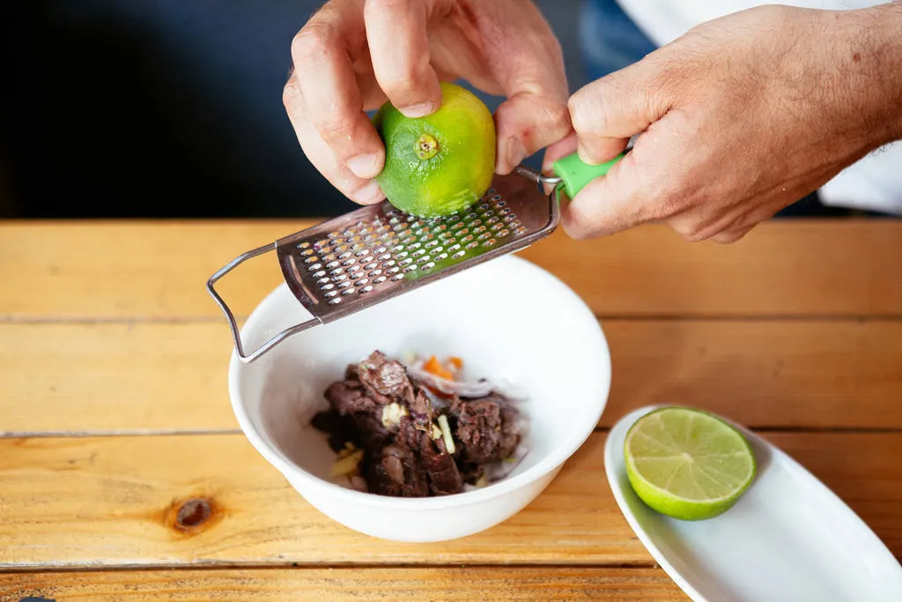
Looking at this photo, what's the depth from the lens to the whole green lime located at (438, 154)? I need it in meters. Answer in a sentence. From the viewpoint of this photo, the whole green lime located at (438, 154) is 0.410 metres away.
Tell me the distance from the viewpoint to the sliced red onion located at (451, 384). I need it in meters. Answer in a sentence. The depth of the sliced red onion located at (451, 384) is 0.462 metres.
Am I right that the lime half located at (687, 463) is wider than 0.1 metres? No.
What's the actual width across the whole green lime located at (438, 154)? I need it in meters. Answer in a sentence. The whole green lime located at (438, 154) has a width of 0.052 metres.
